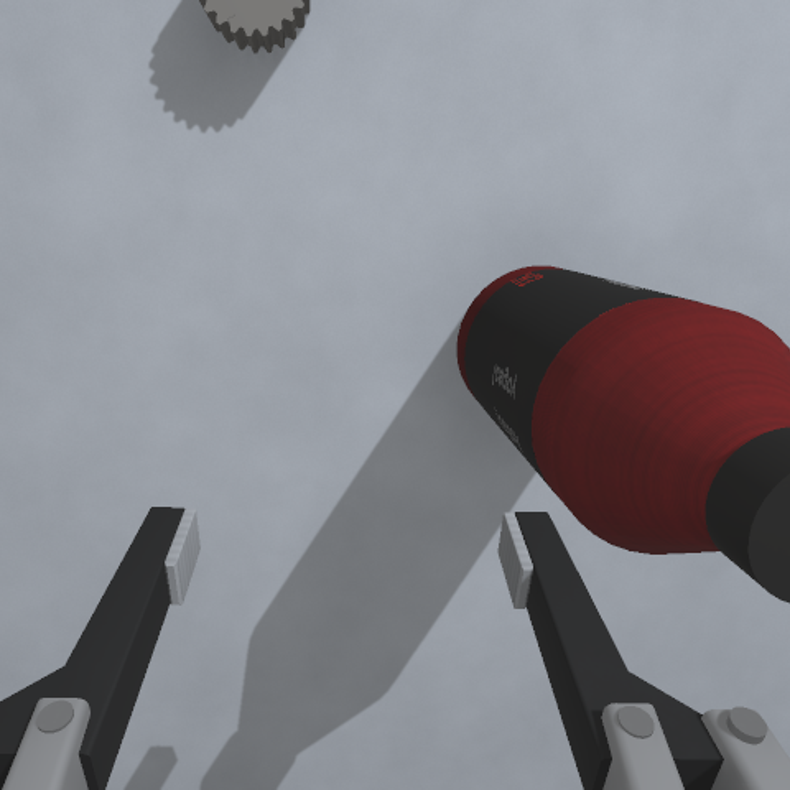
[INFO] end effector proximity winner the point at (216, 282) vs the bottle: the bottle
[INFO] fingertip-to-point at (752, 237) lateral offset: 16.0 cm to the right
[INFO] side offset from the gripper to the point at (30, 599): 14.1 cm to the left
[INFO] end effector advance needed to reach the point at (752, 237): 15.2 cm
